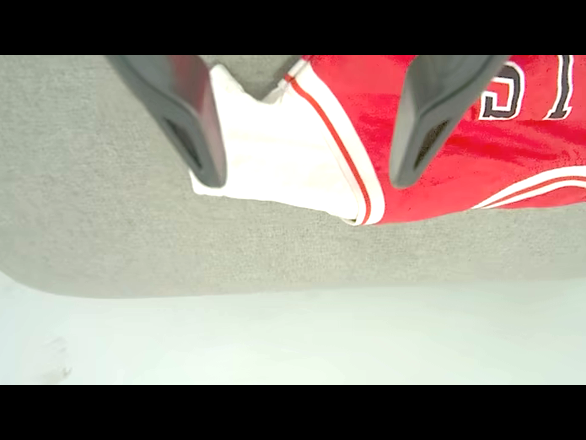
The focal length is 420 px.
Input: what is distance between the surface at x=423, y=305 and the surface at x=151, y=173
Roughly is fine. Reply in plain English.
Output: From the surface at x=423, y=305 to the surface at x=151, y=173 it is 469 mm.
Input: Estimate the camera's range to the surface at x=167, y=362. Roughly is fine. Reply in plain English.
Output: The surface at x=167, y=362 has a depth from the camera of 579 mm.
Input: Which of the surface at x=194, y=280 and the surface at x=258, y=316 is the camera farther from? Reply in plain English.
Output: Of the surface at x=194, y=280 and the surface at x=258, y=316, the more distant from the viewpoint is the surface at x=258, y=316.
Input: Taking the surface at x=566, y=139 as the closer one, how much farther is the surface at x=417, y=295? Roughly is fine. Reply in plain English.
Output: Along the depth axis, the surface at x=417, y=295 lies beyond the surface at x=566, y=139 by 391 mm.
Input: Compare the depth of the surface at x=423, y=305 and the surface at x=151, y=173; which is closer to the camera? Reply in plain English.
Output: In this photo, of the surface at x=423, y=305 and the surface at x=151, y=173, the one closer to the camera is the surface at x=151, y=173.
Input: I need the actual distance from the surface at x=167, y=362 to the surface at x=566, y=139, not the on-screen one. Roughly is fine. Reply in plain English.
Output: The Euclidean distance from the surface at x=167, y=362 to the surface at x=566, y=139 measures 538 mm.
